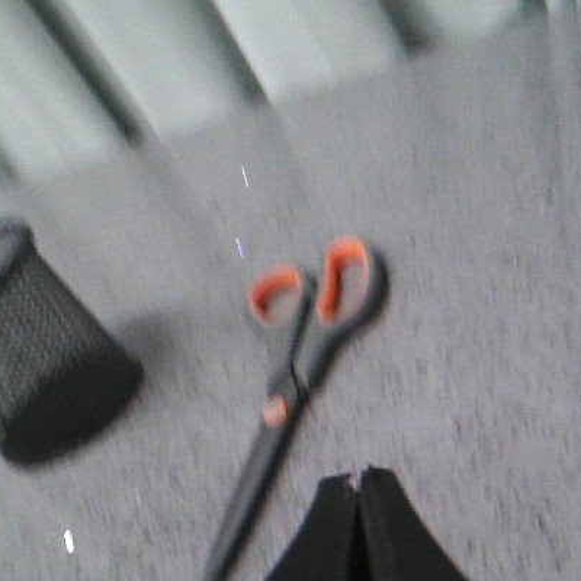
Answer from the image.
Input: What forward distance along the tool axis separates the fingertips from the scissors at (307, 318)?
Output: 231 millimetres
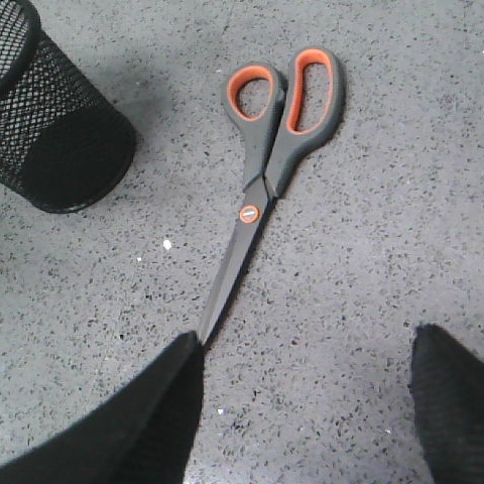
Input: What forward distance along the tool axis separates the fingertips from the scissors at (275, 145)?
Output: 187 millimetres
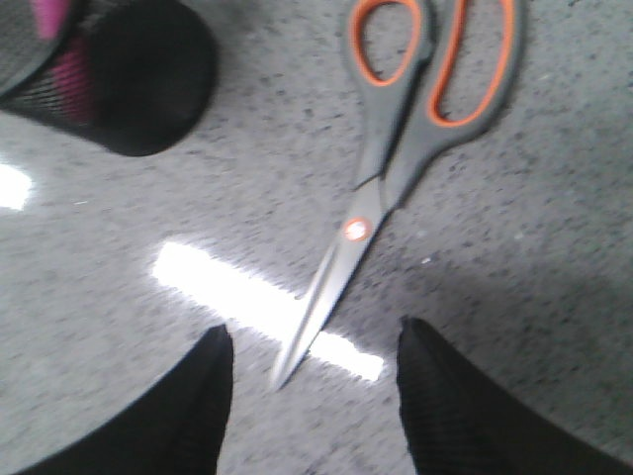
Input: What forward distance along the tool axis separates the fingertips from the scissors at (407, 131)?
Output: 108 millimetres
